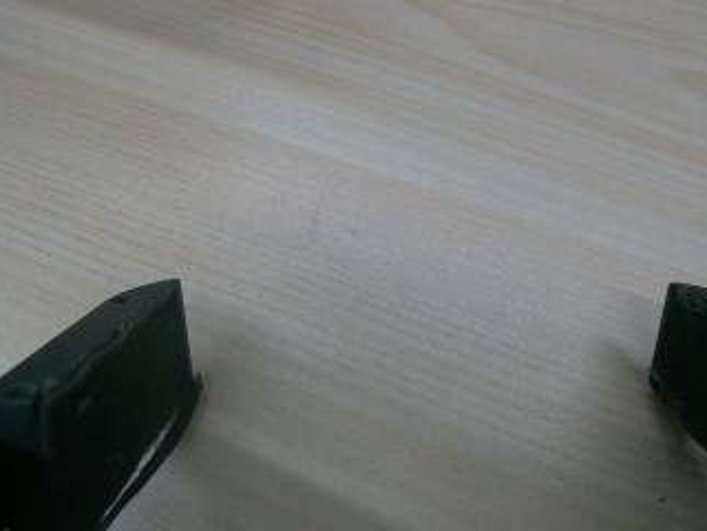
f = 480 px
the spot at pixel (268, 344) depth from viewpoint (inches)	4.0
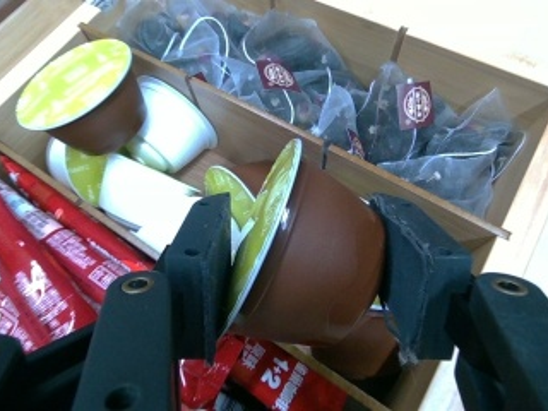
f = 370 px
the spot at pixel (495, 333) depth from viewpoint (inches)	2.3
